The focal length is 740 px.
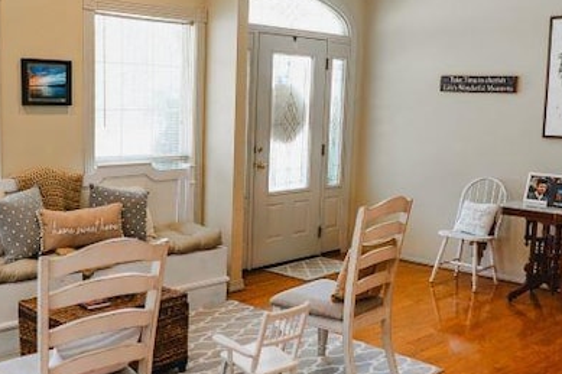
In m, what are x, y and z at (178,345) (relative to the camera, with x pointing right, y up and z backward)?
(-0.56, -0.86, -3.94)

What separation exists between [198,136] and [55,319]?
2554 mm

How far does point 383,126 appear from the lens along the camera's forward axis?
23.4ft

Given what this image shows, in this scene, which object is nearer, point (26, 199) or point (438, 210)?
point (26, 199)

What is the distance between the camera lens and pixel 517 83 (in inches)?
245

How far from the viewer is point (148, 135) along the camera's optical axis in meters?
5.54

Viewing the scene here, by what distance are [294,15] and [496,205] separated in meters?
2.35

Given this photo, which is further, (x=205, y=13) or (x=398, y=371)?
(x=205, y=13)

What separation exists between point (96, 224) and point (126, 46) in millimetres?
1455

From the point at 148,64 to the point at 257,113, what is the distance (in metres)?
1.17

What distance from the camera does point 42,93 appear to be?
4.75 m

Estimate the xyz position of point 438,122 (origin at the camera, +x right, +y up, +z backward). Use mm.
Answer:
(1413, 583, -6742)

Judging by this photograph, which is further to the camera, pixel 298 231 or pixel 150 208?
pixel 298 231

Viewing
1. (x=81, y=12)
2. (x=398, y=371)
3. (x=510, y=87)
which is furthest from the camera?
(x=510, y=87)

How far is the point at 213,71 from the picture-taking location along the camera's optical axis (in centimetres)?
569

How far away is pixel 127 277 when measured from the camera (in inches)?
98.7

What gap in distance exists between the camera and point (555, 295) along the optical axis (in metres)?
5.92

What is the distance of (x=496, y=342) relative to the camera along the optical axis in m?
4.74

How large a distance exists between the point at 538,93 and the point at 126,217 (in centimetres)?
350

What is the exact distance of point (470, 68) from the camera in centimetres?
651

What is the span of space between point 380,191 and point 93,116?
124 inches

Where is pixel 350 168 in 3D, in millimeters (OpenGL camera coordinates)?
(678, 183, -7300)

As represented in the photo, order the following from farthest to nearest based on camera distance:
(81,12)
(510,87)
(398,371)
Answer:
(510,87) → (81,12) → (398,371)
